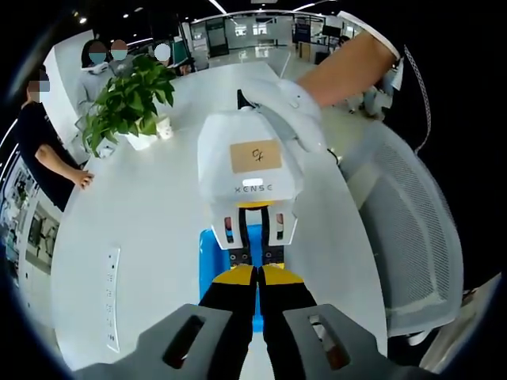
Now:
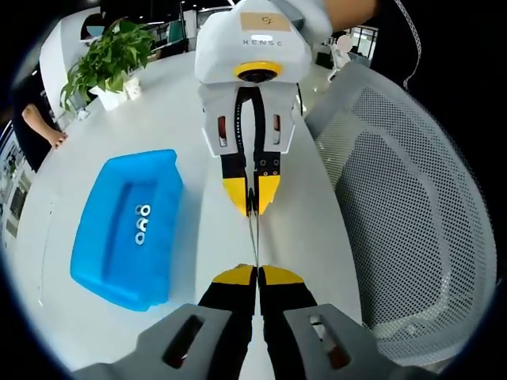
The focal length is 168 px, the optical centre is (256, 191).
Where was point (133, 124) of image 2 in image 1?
[186, 176]
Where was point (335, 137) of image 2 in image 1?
[363, 183]
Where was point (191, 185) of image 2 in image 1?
hidden
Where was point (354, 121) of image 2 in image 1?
[377, 172]
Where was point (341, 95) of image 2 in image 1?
[368, 149]
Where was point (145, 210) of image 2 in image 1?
hidden
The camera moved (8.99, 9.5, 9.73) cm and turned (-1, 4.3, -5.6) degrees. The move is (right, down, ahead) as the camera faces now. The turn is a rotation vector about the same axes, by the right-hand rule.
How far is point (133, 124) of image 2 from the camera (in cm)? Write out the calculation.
In image 1: (186, 176)
Lens distortion: too large to triangulate
Depth by eye ≈ 30.1 cm
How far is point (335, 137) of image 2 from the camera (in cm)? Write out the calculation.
In image 1: (363, 183)
Lens distortion: too large to triangulate
Depth by eye ≈ 26.8 cm
